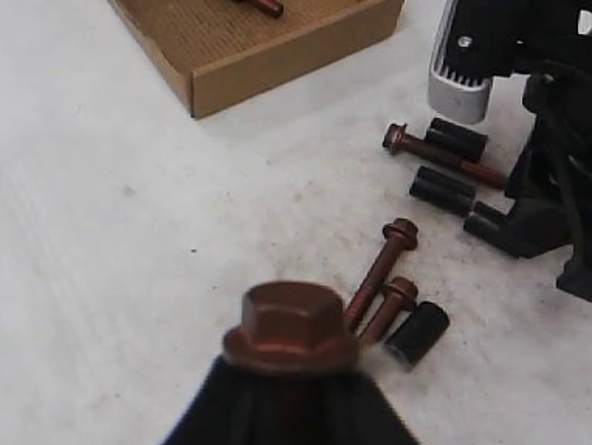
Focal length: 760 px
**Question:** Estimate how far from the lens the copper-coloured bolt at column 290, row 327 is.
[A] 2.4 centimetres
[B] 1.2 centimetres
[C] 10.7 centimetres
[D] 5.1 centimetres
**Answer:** [C]

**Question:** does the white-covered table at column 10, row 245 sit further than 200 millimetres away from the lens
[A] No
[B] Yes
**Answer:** [B]

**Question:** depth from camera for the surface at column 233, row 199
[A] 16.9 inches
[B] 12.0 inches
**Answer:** [A]

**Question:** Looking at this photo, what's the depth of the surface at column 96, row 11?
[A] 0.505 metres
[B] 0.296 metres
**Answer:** [A]

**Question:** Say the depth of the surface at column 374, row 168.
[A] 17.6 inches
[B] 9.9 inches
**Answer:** [A]

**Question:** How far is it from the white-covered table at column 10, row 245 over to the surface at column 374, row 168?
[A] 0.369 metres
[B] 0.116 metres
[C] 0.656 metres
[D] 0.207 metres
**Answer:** [D]

